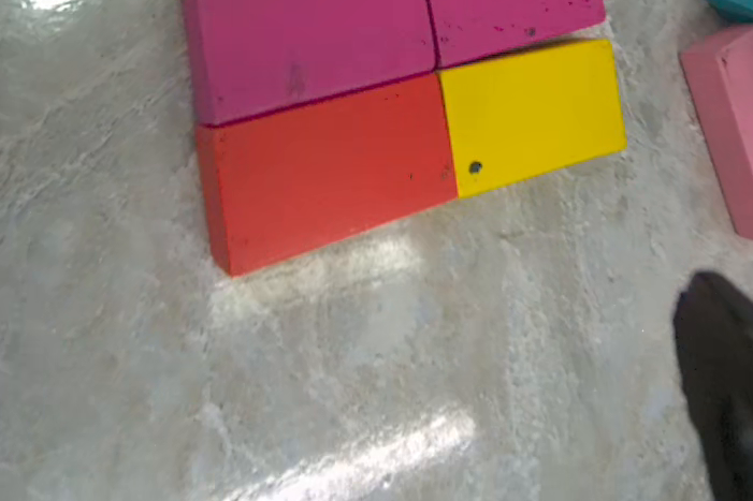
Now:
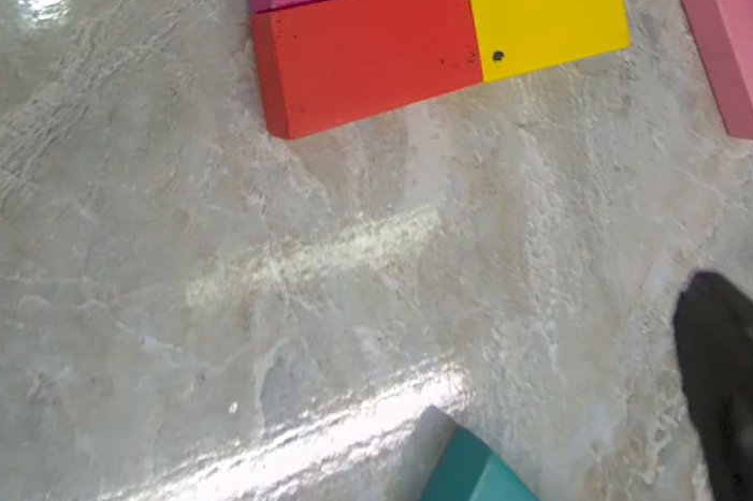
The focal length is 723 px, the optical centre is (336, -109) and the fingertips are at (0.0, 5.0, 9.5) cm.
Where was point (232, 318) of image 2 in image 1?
[164, 476]
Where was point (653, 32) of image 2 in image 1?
[654, 123]
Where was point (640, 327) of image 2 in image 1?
[635, 460]
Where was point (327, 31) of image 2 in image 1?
[279, 147]
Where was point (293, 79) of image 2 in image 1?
[239, 206]
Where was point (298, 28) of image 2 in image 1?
[245, 145]
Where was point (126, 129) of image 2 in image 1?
[47, 262]
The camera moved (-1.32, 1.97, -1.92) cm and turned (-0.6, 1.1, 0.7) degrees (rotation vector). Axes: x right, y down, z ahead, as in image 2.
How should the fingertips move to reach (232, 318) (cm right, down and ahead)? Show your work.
Same point in image 1: (164, 476)
Lens distortion: small
Without the rotation = (164, 476) rotated by (0.6, -1.1, -0.7) degrees = (158, 468)
Parallax in y = 468 - 318 = 150 px
Pixels from centre = 468 - (-109) = 577 px
Depth = (focal length * move down - pixels from centre * move ahead) / parallax = (723 * 1.97 - 577 * (-1.92)) / 150 = (1424.31 - (-1107.84)) / 150 = 2532.15 / 150 = 16.9 cm
Right of the camera ~ -2.4 cm
Down from the camera ~ 9.3 cm
Offset = (right, down, depth) - fingertips = (-2.4, 9.3, 16.9) - (0.0, 5.0, 9.5) = (-2.4, 4.3, 7.4) cm
Between the fingers? no
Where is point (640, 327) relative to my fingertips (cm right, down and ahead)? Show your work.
Same point in image 1: (635, 460)
Lens distortion: small
Without the rotation = (635, 460) rotated by (0.6, -1.1, -0.7) degrees = (623, 440)
Parallax in y = 440 - 327 = 113 px
Pixels from centre = 440 - (-109) = 549 px
Depth = (focal length * move down - pixels from centre * move ahead) / parallax = (723 * 1.97 - 549 * (-1.92)) / 113 = (1424.31 - (-1054.08)) / 113 = 2478.39 / 113 = 21.9 cm
Right of the camera ~ 9.2 cm
Down from the camera ~ 12.4 cm
Offset = (right, down, depth) - fingertips = (9.2, 12.4, 21.9) - (0.0, 5.0, 9.5) = (9.2, 7.4, 12.4) cm
Between the fingers? no
